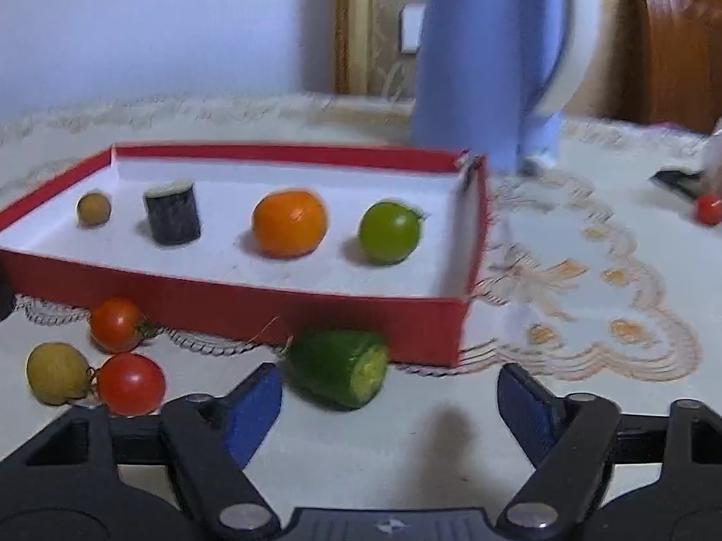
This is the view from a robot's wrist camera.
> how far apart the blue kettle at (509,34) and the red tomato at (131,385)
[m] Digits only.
0.369
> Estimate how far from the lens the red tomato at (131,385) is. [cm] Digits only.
16.2
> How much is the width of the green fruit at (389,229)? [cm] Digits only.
3.4
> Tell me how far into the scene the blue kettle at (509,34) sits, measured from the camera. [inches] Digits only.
14.5
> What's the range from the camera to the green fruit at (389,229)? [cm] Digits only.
26.2
